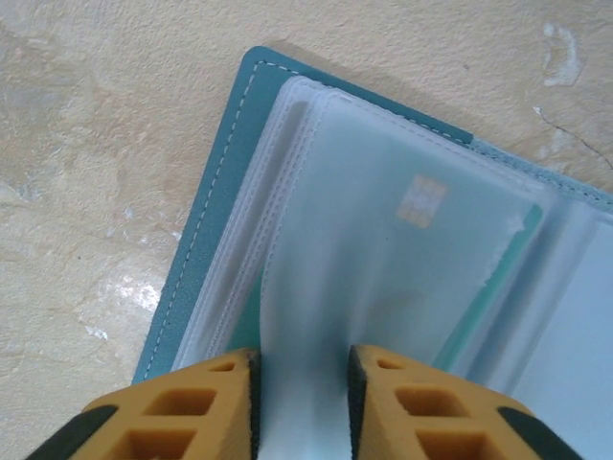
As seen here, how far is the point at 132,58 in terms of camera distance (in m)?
0.099

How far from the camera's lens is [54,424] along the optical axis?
117 mm

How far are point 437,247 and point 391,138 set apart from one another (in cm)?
2.7

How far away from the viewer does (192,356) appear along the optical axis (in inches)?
3.93

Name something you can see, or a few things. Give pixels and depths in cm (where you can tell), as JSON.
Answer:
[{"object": "gold chip", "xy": [422, 199], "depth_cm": 8.5}, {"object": "card holder", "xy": [206, 219], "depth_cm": 9.7}, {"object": "clear sleeve", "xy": [384, 287]}]

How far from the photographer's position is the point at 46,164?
0.105 metres

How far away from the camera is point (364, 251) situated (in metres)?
0.086

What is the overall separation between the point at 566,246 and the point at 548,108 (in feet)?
0.113

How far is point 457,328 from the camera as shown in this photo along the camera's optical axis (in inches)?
3.52

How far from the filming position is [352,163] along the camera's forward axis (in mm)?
85

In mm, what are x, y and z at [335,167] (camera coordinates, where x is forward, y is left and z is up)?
(85, -7, 14)

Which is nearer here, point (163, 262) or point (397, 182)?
point (397, 182)

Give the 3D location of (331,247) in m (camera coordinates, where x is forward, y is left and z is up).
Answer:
(0.087, -0.006, -0.005)

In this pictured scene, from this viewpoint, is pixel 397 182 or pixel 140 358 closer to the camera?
pixel 397 182

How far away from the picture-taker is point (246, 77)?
91 mm

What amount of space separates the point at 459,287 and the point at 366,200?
0.098 feet

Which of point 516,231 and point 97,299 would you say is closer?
point 516,231

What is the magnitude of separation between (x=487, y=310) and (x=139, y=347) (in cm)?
9.6
